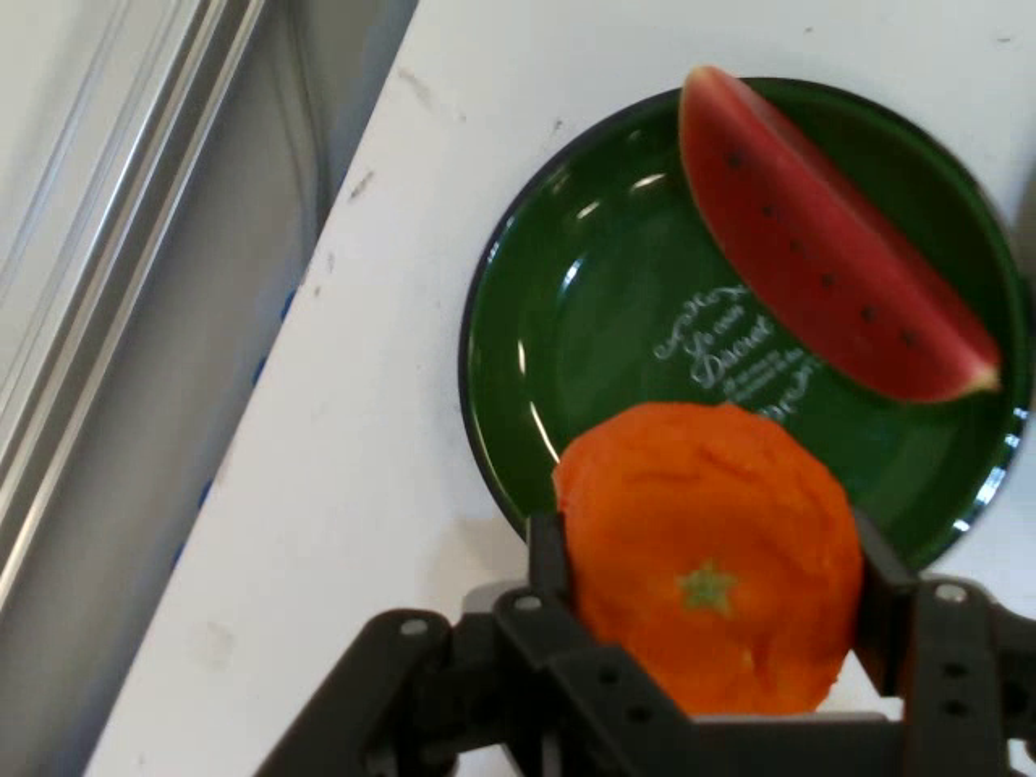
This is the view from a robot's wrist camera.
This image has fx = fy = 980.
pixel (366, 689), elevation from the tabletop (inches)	12.5
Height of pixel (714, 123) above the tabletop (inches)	2.6
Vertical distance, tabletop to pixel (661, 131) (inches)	1.0
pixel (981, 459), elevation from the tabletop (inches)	0.8
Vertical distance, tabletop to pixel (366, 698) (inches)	12.6
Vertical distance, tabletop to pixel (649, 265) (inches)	0.0
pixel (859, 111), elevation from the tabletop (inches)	1.3
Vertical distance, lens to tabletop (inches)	16.8
